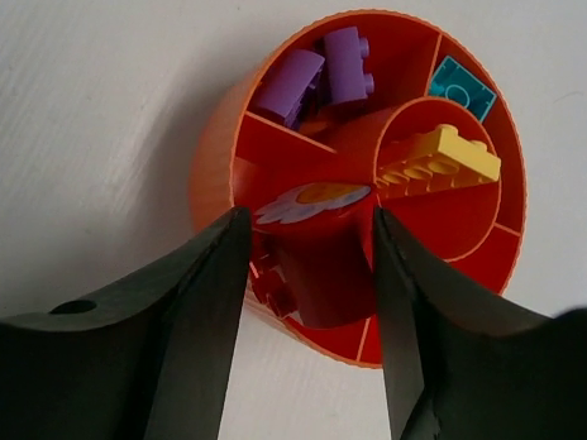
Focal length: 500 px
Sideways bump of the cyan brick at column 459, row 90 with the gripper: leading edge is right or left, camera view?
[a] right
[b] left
[a] right
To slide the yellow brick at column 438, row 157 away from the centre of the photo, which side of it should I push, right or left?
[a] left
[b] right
[a] left
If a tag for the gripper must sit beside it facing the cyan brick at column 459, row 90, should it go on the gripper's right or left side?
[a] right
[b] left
[a] right
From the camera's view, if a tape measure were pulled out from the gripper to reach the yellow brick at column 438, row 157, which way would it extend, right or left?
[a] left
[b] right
[b] right
